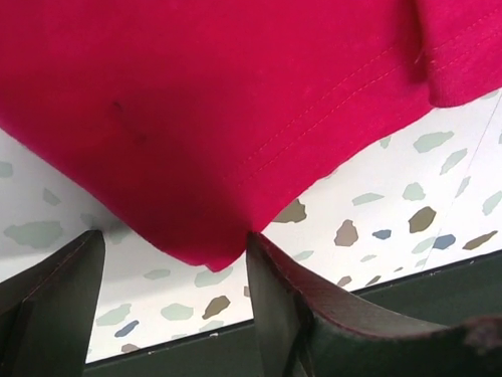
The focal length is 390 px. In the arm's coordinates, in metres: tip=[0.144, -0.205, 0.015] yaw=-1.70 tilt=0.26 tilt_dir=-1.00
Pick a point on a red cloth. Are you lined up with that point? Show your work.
Red cloth: pixel (196, 71)
Spot straight below the gripper: (173, 235)
Error right in the image ≈ 0.009 m
Error up in the image ≈ 0.065 m
Image right, in the arm's axes = (cos(yaw), sin(yaw)) = (cos(-1.70), sin(-1.70)) = (-0.129, -0.992)
Image up, in the arm's axes = (-sin(yaw), cos(yaw)) = (0.992, -0.129)
Move = error right × image right + error up × image up = 0.009 × (-0.129, -0.992) + 0.065 × (0.992, -0.129) = (0.063, -0.017) m
Target = tip + move = (0.144, -0.205) + (0.063, -0.017) = (0.207, -0.222) m
Length of the move = √(0.063² + (-0.017)²) = 0.065 m
Lined up (within 0.02 m)? 0.065 ≥ 0.02, so no
